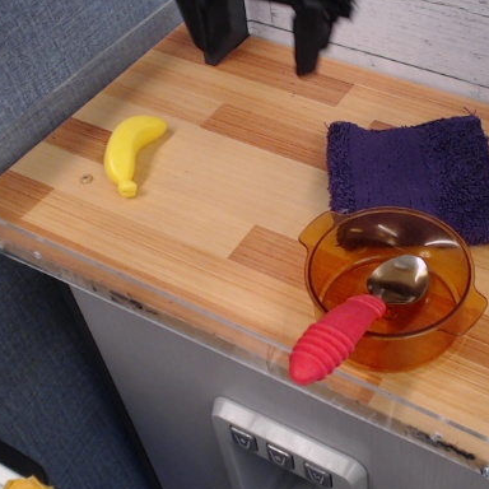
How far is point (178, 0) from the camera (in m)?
0.387
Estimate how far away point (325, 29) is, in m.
0.377
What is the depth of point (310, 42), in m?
0.382
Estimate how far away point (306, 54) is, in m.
0.390
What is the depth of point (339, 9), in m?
0.373
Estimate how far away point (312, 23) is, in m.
0.372
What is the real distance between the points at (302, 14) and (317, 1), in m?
0.010
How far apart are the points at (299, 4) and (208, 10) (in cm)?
5.8
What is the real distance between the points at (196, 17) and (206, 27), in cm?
1.0
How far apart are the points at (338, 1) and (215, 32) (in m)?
0.081
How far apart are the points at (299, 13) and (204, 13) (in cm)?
5.7
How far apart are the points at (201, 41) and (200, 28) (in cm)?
0.9
